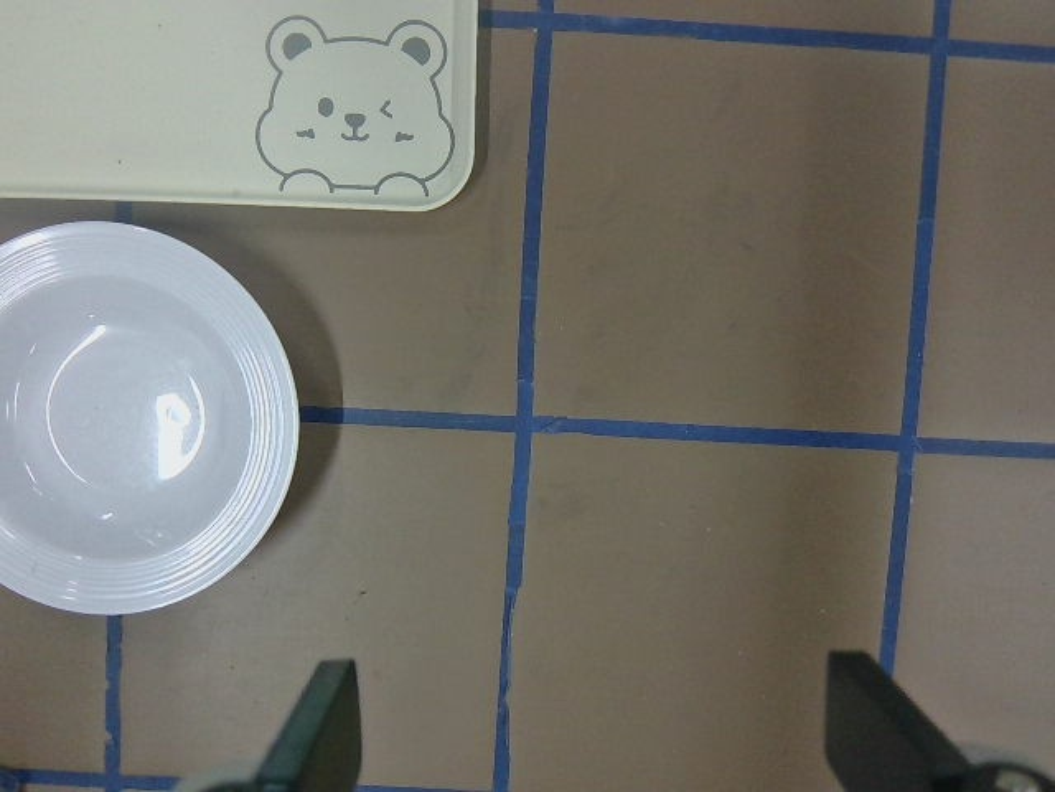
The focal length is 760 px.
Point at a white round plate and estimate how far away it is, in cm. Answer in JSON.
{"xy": [149, 395], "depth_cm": 45.8}
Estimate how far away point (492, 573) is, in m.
0.476
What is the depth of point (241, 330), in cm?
44.1
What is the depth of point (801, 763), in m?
0.489
